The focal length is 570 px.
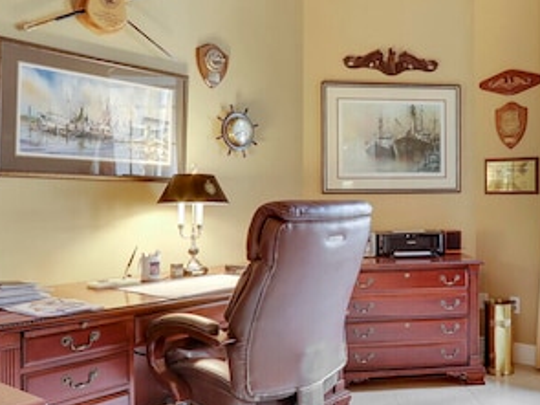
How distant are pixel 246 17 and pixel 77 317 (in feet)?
7.33

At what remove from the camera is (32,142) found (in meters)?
2.84

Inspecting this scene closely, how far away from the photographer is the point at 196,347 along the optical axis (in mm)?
2543

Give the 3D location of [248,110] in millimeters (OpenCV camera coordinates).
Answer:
(-121, -598, 3783)

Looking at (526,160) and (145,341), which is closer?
(145,341)

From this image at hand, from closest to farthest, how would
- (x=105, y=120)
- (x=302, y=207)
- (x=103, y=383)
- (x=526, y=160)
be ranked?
1. (x=302, y=207)
2. (x=103, y=383)
3. (x=105, y=120)
4. (x=526, y=160)

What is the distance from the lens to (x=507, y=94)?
12.8 feet

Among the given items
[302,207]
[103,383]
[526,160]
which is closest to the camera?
[302,207]

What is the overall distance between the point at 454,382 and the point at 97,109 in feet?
8.85

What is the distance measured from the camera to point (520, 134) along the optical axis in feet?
12.6

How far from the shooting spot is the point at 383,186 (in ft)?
13.4

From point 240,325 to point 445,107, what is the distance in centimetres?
263

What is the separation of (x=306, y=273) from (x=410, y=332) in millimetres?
1817

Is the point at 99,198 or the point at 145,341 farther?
the point at 99,198

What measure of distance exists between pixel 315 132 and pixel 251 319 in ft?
7.27

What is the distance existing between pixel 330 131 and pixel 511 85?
53.6 inches

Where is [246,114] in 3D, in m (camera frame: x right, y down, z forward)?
(-0.13, -0.57, 3.75)

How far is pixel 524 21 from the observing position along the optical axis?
3794mm

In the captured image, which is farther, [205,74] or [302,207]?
[205,74]

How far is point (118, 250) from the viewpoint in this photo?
127 inches

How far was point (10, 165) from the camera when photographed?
109 inches

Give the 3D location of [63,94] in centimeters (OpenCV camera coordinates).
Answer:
(-95, -52, 294)

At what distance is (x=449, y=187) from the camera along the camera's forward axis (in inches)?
160
